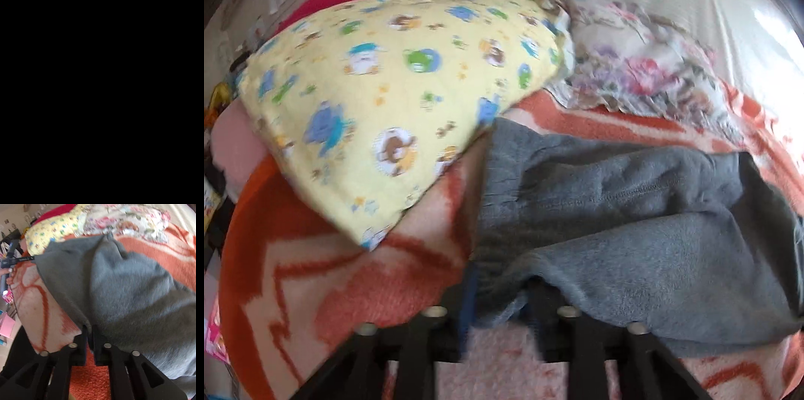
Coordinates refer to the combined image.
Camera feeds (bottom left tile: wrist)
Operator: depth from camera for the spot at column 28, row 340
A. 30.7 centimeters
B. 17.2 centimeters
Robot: B
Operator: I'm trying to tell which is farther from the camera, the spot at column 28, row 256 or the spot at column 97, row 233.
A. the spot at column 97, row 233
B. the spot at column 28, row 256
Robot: A
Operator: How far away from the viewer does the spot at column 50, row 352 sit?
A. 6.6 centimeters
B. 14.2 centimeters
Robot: B
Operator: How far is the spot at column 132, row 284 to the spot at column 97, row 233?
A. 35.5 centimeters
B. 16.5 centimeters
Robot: A
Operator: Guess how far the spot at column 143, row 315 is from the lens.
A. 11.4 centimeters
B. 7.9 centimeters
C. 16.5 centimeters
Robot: A
